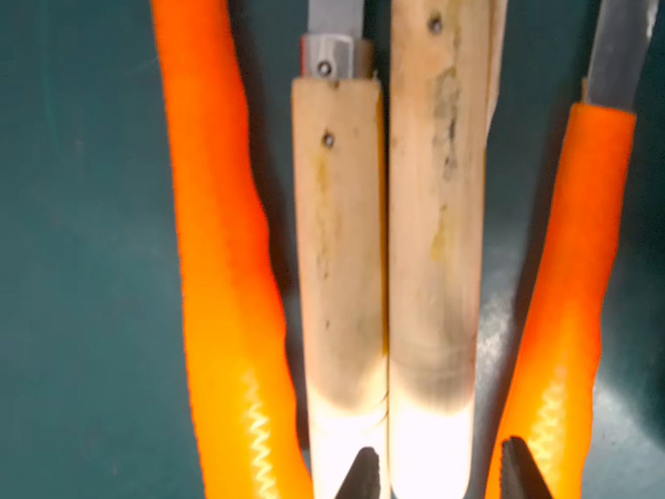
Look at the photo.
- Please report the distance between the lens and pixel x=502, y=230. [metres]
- Approx. 0.107 metres.
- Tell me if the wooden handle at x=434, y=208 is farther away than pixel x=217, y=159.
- No.
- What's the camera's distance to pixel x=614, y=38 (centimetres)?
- Approx. 8.1 centimetres.
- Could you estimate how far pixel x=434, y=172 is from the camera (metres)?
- Approx. 0.081 metres.
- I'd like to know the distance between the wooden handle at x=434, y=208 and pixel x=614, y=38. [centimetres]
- Approx. 5.6 centimetres.
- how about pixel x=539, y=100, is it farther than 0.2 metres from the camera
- No.
